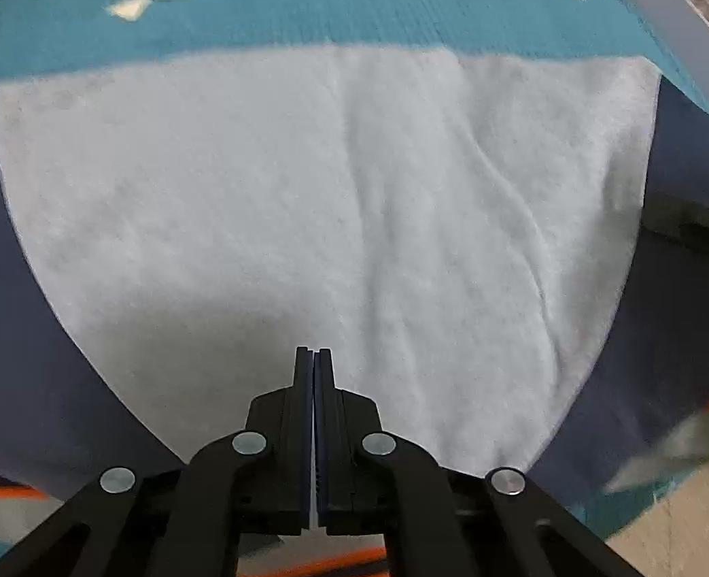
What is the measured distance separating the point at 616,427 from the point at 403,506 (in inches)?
7.16

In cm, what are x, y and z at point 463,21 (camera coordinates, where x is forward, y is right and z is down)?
(29.8, 10.0, -22.5)

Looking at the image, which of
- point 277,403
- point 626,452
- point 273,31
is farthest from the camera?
point 273,31

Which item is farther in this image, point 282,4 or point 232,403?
point 282,4

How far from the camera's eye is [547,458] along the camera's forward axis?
0.565 ft

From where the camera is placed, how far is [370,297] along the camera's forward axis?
0.573ft

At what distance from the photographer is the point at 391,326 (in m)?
0.174

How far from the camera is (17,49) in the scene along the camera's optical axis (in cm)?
22.3

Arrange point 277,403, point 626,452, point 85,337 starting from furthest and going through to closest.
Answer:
point 626,452 → point 85,337 → point 277,403

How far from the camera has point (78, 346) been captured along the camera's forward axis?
15.6 cm

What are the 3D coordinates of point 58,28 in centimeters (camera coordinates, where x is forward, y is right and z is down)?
(23.6, -24.7, -21.7)

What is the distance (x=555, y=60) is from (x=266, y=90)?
268mm

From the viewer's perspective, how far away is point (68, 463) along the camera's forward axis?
0.455ft

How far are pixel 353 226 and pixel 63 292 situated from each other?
0.458 feet

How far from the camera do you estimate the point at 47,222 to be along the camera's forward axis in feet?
0.550

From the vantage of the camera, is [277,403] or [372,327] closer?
[277,403]

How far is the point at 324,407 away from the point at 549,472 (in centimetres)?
14.0

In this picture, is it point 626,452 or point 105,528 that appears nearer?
point 105,528

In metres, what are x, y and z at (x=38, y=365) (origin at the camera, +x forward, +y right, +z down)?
(0.150, -0.143, 0.039)

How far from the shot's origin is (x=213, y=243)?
175 millimetres

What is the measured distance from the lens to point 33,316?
15.6cm

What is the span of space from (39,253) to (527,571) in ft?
0.731

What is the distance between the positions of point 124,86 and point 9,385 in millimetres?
179
